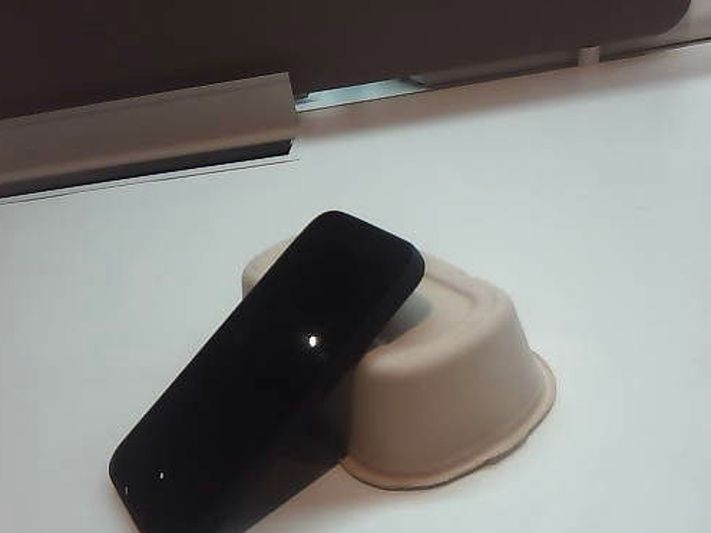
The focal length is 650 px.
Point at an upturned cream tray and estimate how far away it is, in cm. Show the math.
Position in the image: (453, 366)
Endpoints: (381, 487), (510, 299)
Apparent size = sqrt((510 - 381)^2 + (487 - 299)^2) = 228 px
Actual size ≈ 10.1 cm
Depth = focal length * actual size / apparent size = 650 * 10.1 / 228 = 28.8 cm
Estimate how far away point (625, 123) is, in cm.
56.7
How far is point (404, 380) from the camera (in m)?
0.27
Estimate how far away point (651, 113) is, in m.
0.57
